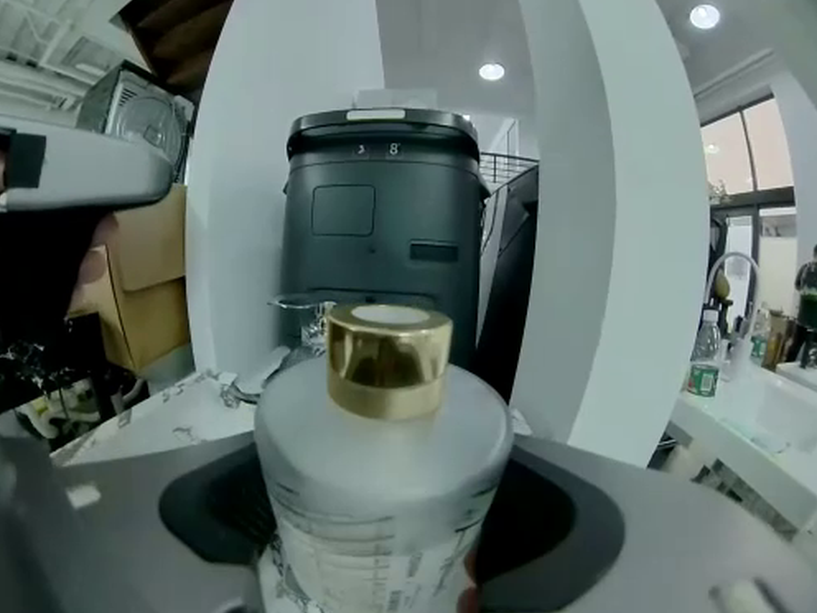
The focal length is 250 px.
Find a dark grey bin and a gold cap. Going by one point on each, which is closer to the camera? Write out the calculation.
Dark grey bin: pixel (381, 226), depth ≈ 55.5 cm
Gold cap: pixel (389, 360), depth ≈ 5.2 cm
Depths: 5.2 < 55.5
Closer to the camera: gold cap
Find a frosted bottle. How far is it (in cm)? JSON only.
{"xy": [381, 508], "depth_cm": 4.4}
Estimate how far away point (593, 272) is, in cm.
27.0
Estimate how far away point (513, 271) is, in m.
0.79
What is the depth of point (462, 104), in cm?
419.3
